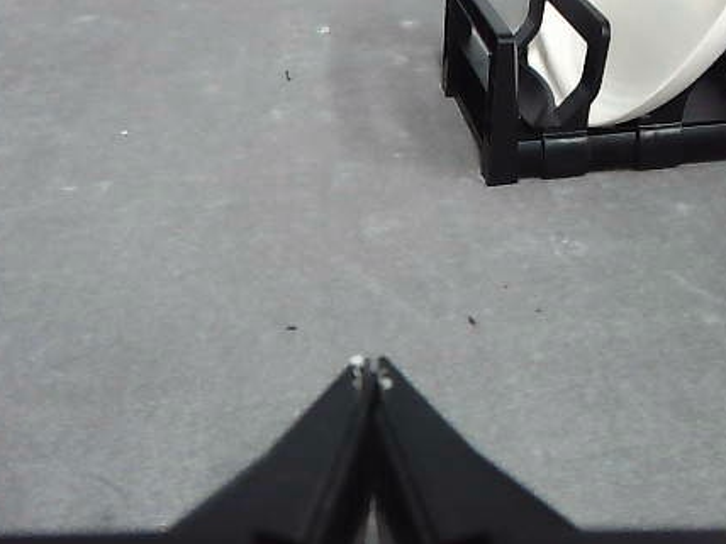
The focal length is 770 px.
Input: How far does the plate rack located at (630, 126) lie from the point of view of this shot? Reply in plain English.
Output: About 37.7 centimeters.
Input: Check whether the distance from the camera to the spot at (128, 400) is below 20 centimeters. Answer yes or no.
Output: no
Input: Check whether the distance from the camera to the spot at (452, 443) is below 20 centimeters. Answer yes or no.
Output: yes
